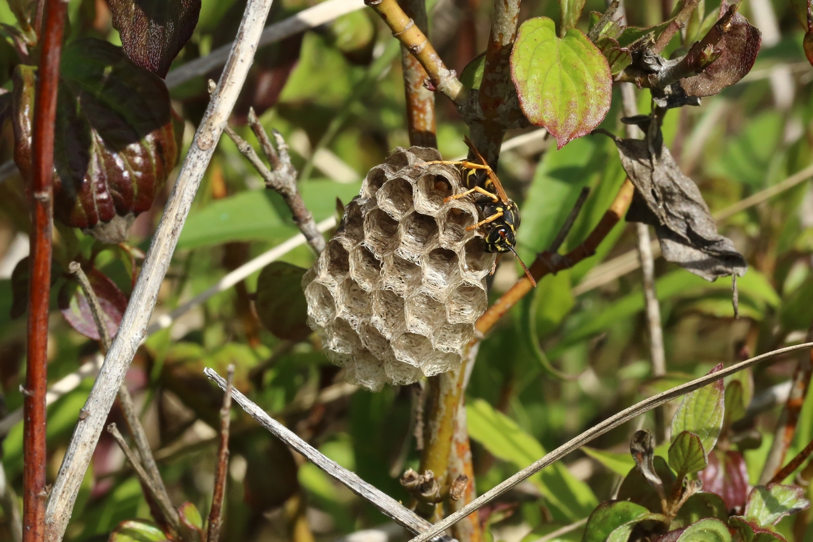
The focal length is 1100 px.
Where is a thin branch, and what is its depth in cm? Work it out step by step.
Pixel: (124, 391)
Edges: (75, 261), (157, 520)
Apparent span = sqrt((157 - 75)**2 + (520 - 261)**2) = 272 px
Physical span ~ 3.9 cm
Depth = focal length * physical span / apparent span = 1100 * 3.9 / 272 = 15.8 cm
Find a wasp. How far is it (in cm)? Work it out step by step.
Pixel: (490, 205)
Edges: (463, 138), (533, 285)
Apparent span = sqrt((533 - 463)**2 + (285 - 138)**2) = 163 px
Physical span ~ 2.2 cm
Depth = focal length * physical span / apparent span = 1100 * 2.2 / 163 = 14.8 cm
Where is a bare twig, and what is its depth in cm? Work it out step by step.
Pixel: (648, 275)
Edges: (629, 83), (662, 441)
Apparent span = sqrt((662 - 629)**2 + (441 - 83)**2) = 360 px
Physical span ~ 6.5 cm
Depth = focal length * physical span / apparent span = 1100 * 6.5 / 360 = 19.9 cm
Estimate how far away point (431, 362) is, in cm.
14.4
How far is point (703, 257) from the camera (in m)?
0.152
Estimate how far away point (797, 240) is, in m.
0.240
